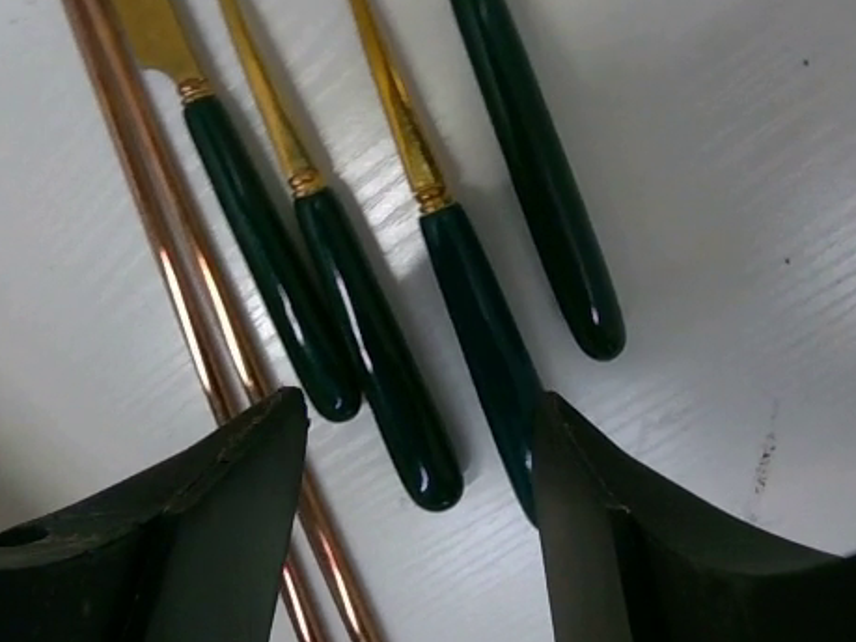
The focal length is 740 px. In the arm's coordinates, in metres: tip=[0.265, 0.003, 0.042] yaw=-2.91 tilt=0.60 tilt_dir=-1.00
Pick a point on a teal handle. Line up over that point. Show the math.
Teal handle: pixel (317, 351)
Spot straight below the gripper: (447, 357)
Gap right in the picture ≈ -0.028 m
Gap up in the picture ≈ 0.004 m
Picture right, in the arm's axes = (cos(yaw), sin(yaw)) = (cos(-2.91), sin(-2.91)) = (-0.973, -0.230)
Picture up, in the arm's axes = (-sin(yaw), cos(yaw)) = (0.230, -0.973)
Move = gap right * picture right + gap up * picture up = -0.028 * (-0.973, -0.230) + 0.004 * (0.230, -0.973) = (0.028, 0.003) m
Goal = tip + move = (0.265, 0.003) + (0.028, 0.003) = (0.293, 0.006) m
Length of the move = sqrt(0.028^2 + 0.003^2) = 0.028 m
Lined up to begin with (within 0.02 m)? 0.028 >= 0.02, so no
